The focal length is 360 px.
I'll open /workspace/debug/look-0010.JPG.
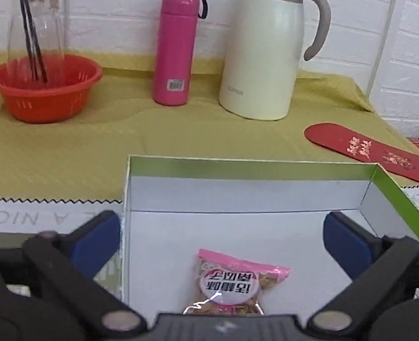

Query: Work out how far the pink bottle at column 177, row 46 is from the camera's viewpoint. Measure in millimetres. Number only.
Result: 566
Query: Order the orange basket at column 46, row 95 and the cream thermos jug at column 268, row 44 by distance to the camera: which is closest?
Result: orange basket
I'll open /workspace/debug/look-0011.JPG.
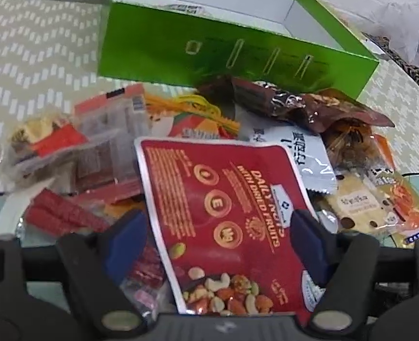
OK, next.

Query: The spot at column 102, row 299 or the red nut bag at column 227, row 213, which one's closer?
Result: spot at column 102, row 299
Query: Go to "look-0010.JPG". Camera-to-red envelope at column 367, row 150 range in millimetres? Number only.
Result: 566
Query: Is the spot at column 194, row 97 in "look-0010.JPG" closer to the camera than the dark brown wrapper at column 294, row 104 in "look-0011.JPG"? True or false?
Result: false
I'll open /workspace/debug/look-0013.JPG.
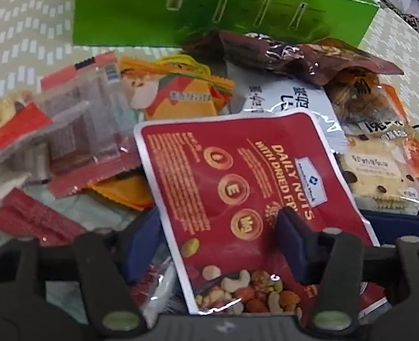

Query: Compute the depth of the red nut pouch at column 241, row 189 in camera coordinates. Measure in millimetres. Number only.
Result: 168
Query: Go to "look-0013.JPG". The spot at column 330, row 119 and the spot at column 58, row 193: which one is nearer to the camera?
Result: spot at column 58, row 193
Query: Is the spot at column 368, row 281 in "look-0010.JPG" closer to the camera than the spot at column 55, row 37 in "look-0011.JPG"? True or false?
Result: true
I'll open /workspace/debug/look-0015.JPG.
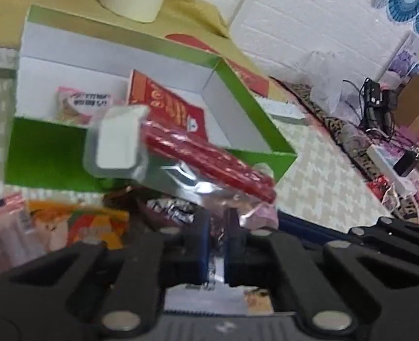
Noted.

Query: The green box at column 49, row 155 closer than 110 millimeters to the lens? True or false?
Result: false
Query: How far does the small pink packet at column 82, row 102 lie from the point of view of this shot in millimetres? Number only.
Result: 319
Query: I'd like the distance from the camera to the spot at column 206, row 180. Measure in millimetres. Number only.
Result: 159
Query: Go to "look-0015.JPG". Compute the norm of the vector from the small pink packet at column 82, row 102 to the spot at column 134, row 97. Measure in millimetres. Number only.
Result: 91
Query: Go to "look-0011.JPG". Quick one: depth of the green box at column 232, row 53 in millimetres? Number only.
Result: 296
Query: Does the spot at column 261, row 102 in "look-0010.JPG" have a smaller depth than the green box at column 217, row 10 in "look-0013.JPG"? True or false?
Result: false
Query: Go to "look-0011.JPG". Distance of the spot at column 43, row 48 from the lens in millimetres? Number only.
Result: 286
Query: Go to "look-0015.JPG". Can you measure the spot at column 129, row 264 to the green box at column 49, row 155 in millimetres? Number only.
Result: 196
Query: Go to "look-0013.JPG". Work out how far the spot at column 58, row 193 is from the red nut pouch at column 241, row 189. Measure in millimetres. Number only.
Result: 91
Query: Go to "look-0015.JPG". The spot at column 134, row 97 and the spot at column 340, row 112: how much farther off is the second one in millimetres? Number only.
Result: 675
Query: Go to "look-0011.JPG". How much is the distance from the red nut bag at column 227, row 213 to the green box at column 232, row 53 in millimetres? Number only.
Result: 160
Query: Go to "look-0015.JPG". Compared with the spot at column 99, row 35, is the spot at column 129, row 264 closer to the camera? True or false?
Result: true
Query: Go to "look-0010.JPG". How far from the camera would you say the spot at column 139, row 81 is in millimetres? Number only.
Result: 645
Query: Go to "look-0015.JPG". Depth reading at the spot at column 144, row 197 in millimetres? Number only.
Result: 259
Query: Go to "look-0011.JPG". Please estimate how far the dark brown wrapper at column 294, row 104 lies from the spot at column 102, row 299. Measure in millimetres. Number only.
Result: 223
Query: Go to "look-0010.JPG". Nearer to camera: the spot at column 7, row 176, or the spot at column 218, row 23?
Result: spot at column 7, row 176
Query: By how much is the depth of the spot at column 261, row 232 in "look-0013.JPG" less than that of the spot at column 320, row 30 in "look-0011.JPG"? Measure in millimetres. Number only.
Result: 273
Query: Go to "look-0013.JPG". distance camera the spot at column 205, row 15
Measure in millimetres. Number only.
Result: 260
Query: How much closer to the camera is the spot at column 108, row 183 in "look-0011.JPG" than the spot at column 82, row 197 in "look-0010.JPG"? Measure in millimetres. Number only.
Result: 181
